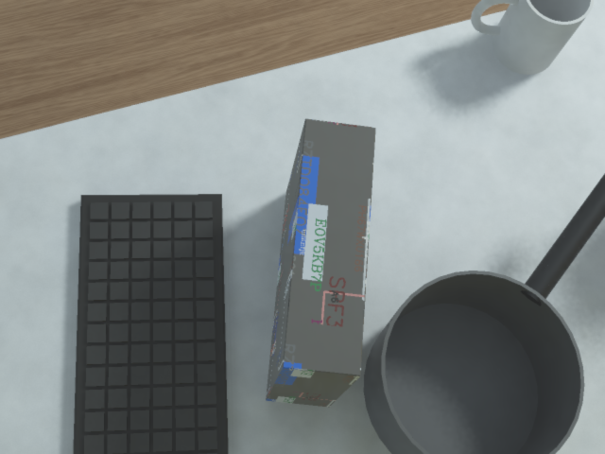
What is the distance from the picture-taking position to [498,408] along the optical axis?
80.7 cm

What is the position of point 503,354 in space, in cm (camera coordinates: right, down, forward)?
(18.7, 11.8, 82.5)

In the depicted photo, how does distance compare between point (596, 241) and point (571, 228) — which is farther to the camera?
point (596, 241)

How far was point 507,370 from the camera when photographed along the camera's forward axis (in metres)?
0.820

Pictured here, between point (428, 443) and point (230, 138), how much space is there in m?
0.343

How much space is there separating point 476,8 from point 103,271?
0.442 meters

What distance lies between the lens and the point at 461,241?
33.92 inches

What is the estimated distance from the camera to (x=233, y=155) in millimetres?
864

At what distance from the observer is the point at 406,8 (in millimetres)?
1891

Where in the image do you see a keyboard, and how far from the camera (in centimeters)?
[150,326], 78.6 centimeters

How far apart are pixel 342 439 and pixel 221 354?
131mm

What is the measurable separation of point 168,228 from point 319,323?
223 mm

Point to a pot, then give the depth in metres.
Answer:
(482, 359), 0.821 metres

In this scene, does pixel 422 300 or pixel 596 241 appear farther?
pixel 596 241

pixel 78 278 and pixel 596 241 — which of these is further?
pixel 596 241

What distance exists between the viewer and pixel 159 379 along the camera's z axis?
76.9 centimetres

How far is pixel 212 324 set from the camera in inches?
31.09

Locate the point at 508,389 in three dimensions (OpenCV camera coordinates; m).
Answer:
(0.189, 0.149, 0.814)

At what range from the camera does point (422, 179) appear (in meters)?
0.879
